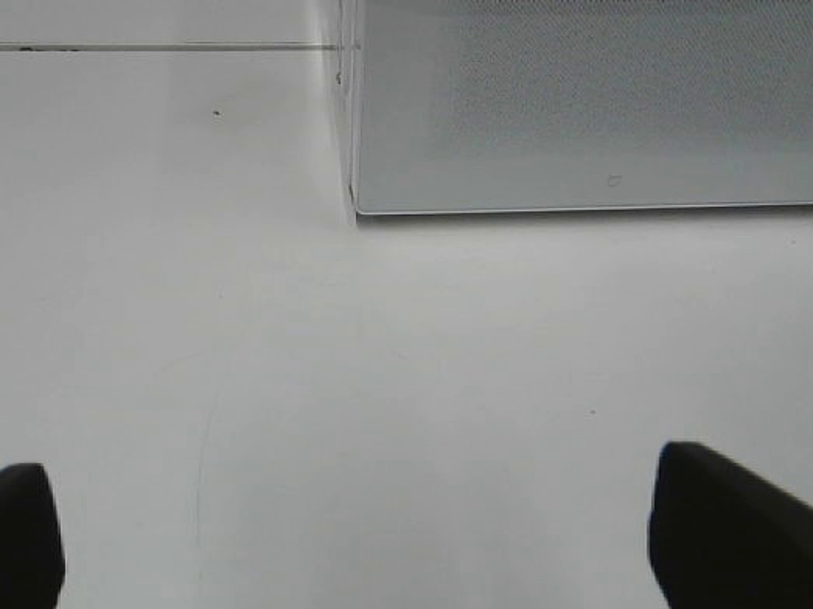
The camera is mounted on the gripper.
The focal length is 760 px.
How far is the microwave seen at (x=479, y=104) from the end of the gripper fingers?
Around 40.2 centimetres to the microwave seen at (x=479, y=104).

